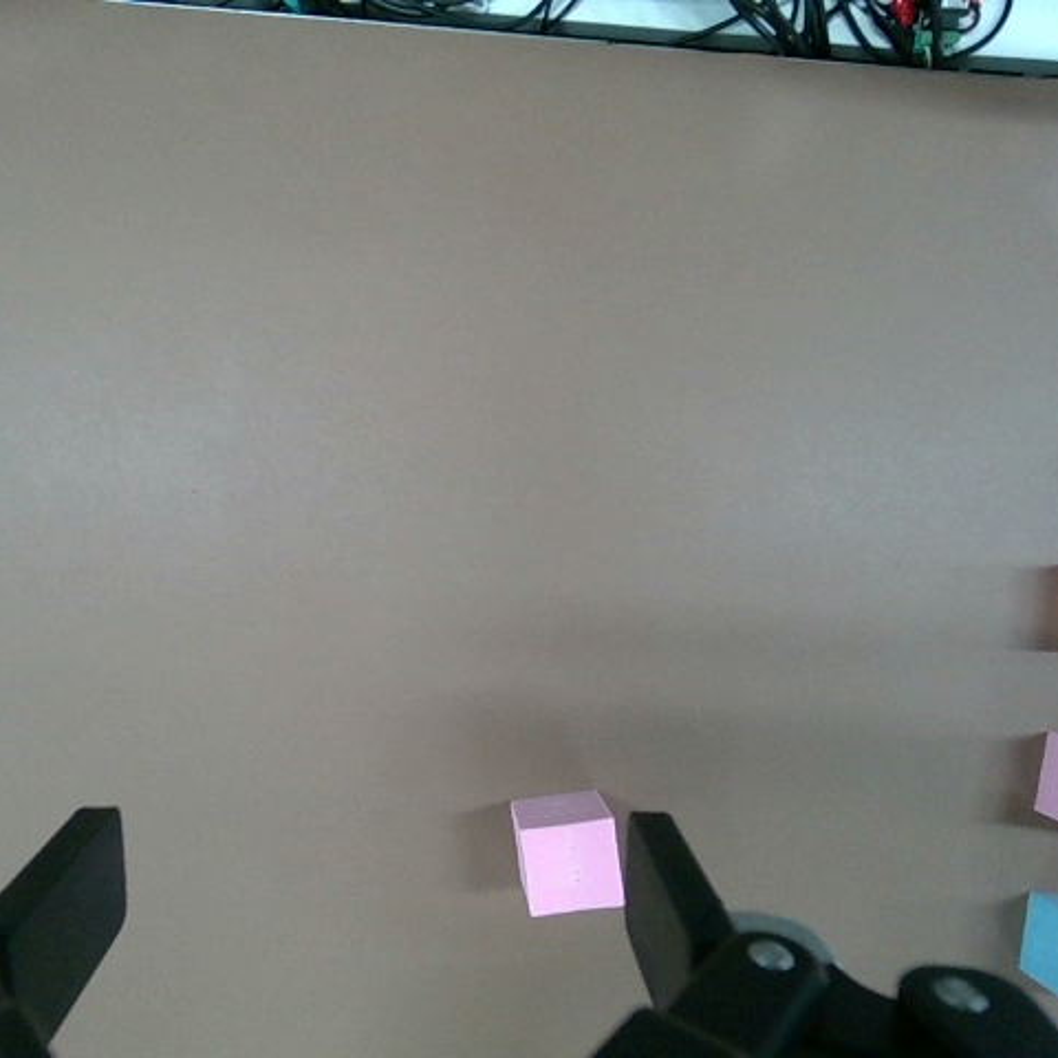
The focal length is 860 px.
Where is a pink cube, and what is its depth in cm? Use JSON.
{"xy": [565, 832], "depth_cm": 56.0}
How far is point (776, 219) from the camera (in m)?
0.62
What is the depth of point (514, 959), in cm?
61.8
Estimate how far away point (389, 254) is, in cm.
61.2
